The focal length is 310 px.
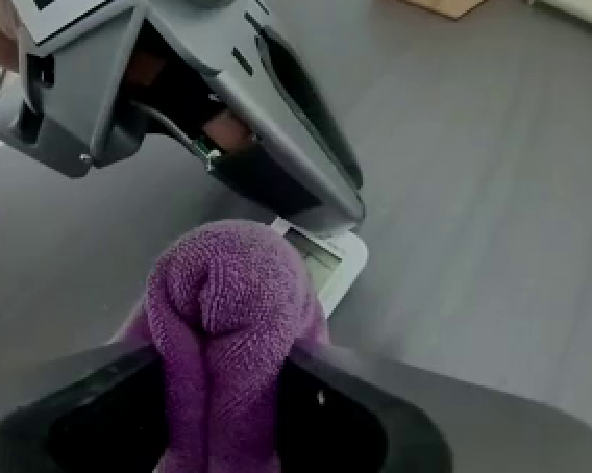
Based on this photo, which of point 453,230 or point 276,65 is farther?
point 453,230

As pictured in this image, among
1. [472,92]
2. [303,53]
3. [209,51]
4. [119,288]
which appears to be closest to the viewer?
[209,51]

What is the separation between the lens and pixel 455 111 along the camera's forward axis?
0.227 meters

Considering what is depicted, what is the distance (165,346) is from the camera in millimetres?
86

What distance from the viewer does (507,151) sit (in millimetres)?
209

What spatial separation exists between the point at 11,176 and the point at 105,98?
0.898ft

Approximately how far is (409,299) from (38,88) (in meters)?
0.184

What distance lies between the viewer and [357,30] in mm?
285

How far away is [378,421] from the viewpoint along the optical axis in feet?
0.206

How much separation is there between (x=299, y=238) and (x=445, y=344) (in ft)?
0.312

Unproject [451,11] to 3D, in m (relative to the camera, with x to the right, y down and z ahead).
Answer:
(0.179, -0.228, 0.282)

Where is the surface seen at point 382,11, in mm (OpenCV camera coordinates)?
(108, -243, 302)

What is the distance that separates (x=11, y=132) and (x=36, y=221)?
0.133m

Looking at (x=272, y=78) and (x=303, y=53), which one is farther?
(x=303, y=53)

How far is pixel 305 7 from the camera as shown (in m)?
0.316

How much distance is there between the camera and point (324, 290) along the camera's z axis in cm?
17.3

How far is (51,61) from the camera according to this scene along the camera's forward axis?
6.0 cm

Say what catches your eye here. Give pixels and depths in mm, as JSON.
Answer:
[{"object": "white remote control", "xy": [330, 263], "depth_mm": 179}, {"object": "cloth", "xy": [228, 346], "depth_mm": 87}]
